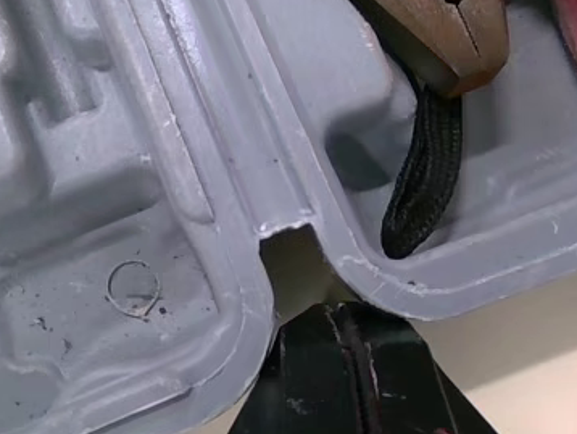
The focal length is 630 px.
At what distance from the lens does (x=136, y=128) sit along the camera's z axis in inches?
3.62

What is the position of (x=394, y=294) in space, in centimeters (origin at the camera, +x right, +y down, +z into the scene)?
(1.4, 1.0, 8.1)

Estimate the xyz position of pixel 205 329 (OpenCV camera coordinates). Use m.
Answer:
(-0.011, 0.015, 0.082)

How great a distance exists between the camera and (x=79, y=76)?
97 millimetres

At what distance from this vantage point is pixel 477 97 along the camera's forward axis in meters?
0.109

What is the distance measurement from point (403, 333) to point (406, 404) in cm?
1.5

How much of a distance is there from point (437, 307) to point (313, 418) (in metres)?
0.025

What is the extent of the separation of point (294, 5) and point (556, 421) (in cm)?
7.6

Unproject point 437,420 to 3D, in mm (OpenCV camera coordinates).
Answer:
(16, 22, 65)

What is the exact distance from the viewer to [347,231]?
8.3cm

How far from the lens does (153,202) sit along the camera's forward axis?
0.099 m

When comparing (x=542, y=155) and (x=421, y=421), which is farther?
(x=542, y=155)

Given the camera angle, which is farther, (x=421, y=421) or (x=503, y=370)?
(x=503, y=370)

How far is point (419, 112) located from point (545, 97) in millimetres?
26

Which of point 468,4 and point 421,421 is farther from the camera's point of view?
point 468,4

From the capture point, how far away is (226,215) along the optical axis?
0.274 feet

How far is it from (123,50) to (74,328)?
4.1cm

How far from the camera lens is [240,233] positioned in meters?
0.083

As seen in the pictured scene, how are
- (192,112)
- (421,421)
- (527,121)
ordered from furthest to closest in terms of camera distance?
1. (527,121)
2. (192,112)
3. (421,421)

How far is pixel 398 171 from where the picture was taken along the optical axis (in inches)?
4.09

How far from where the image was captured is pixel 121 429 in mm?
76

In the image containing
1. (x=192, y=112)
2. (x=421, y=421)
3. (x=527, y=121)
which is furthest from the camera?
(x=527, y=121)
